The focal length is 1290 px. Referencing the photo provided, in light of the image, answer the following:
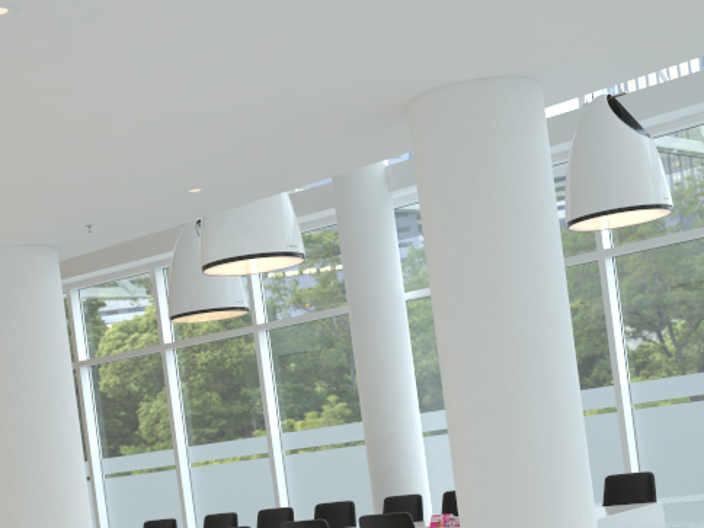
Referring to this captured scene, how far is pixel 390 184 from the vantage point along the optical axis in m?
14.8

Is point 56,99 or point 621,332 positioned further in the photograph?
point 621,332

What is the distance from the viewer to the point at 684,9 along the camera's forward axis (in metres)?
5.62

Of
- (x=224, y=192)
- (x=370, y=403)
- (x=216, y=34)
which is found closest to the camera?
(x=216, y=34)

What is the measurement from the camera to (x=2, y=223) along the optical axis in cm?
790

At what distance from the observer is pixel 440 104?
6260 mm

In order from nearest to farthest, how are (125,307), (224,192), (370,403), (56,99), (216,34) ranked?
(216,34) → (56,99) → (224,192) → (370,403) → (125,307)

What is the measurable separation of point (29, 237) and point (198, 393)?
8.77 m

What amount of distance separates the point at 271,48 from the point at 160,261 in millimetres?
12126

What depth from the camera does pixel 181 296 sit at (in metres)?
13.6

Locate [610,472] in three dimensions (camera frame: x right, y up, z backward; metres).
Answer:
(2.73, -2.19, -13.57)

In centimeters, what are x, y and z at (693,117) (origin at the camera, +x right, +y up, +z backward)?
(331, 140, -1305)

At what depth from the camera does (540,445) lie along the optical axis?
19.6 ft

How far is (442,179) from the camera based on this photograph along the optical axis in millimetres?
6235

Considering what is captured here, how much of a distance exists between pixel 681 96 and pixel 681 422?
126 inches

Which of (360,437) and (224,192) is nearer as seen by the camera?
(224,192)

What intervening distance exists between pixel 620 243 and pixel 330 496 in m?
4.78

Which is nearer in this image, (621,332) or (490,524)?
(490,524)

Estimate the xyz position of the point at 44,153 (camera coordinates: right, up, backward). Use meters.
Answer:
(-1.51, 0.54, -6.45)

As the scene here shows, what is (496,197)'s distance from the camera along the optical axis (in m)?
6.13

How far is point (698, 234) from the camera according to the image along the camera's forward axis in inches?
509

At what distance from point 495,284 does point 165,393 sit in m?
11.8

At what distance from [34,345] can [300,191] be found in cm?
729
